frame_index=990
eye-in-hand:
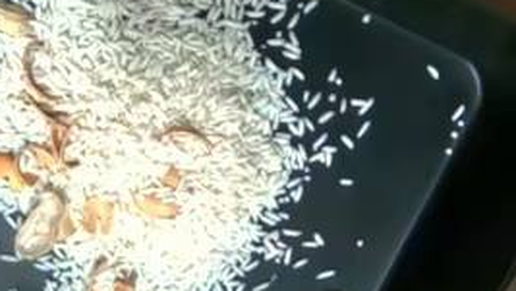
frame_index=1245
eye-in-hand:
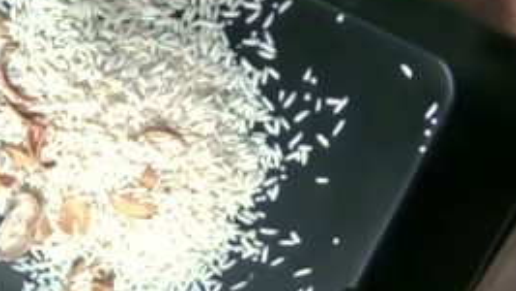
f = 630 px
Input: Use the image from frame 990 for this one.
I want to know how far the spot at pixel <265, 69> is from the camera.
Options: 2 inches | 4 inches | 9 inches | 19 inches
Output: 9 inches
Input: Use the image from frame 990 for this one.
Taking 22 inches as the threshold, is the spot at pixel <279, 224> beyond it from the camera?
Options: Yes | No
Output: No
